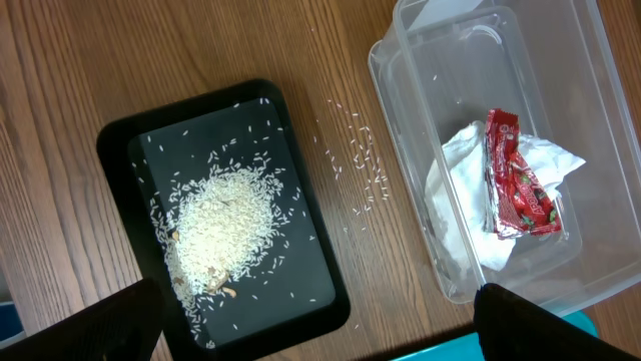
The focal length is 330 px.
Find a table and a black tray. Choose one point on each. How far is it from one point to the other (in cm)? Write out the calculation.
Table: pixel (60, 81), depth ~ 34.0 cm
Black tray: pixel (113, 150), depth ~ 32.8 cm
Difference across the image ~ 9.9 cm
Depth difference = 34.0 - 32.8 = 1.2 cm
Total distance = sqrt(difference across the image**2 + depth difference**2) = sqrt(9.9**2 + 1.2**2) = 10.0 cm
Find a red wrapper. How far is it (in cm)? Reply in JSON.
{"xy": [516, 175], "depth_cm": 33.3}
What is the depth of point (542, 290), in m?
0.40
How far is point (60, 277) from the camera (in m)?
0.34
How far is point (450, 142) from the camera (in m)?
0.36
